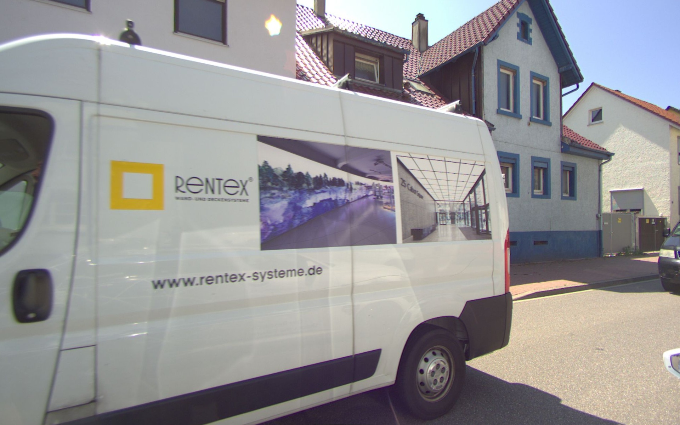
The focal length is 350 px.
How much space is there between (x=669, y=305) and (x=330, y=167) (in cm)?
768

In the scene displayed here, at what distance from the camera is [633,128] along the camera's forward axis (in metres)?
20.4

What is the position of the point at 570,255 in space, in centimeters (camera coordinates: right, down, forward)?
(932, 159, 1428)

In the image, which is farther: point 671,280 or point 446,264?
point 671,280

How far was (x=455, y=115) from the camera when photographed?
3.07 meters

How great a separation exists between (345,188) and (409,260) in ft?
2.40

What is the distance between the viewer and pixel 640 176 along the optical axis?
20.1m

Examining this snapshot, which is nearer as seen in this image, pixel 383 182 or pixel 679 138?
pixel 383 182

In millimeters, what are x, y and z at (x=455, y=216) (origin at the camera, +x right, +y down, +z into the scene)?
(930, 14, 2876)

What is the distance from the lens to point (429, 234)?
2.70 meters

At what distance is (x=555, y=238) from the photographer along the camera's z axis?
13737mm

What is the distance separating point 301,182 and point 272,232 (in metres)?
0.37

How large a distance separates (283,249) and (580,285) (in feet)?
29.9

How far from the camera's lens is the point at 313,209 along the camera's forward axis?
87.6 inches

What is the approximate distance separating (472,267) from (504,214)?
0.63 metres

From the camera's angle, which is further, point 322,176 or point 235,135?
point 322,176

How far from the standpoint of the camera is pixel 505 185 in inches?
127

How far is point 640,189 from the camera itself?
20.1m

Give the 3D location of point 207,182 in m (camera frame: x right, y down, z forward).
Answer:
(-0.75, -0.17, 1.93)

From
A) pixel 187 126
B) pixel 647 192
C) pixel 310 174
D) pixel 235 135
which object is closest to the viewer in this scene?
pixel 187 126

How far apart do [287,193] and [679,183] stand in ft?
86.1

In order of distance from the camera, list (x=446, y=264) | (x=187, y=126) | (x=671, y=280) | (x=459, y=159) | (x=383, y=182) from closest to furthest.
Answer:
(x=187, y=126) < (x=383, y=182) < (x=446, y=264) < (x=459, y=159) < (x=671, y=280)

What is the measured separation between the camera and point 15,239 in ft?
4.99
